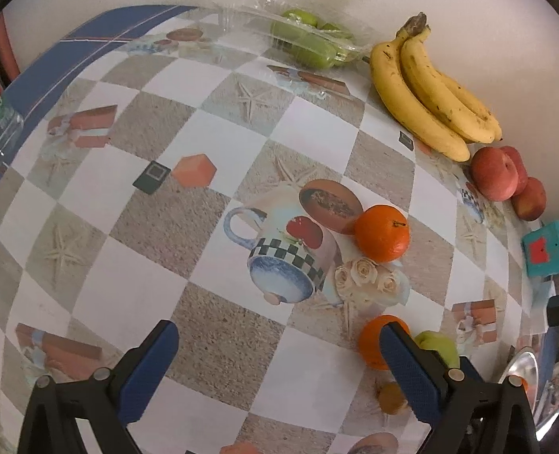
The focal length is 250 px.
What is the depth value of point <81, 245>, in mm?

129 mm

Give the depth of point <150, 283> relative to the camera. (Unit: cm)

13.4 cm

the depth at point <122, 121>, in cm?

16.6 cm

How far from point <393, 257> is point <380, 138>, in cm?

12.7 cm

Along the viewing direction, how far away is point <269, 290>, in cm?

14.9 cm

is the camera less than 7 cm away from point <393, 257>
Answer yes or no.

no

